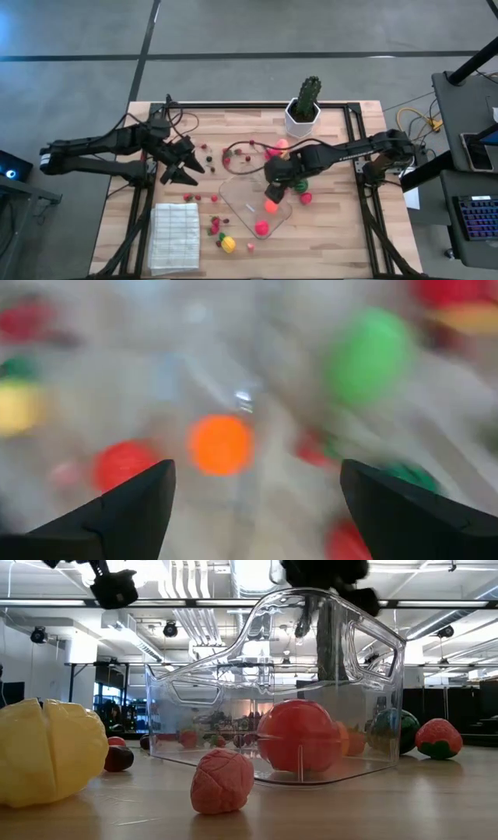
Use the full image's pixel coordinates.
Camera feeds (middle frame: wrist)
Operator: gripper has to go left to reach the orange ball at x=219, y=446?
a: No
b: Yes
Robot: b
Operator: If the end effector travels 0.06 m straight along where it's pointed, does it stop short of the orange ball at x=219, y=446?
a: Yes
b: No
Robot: a
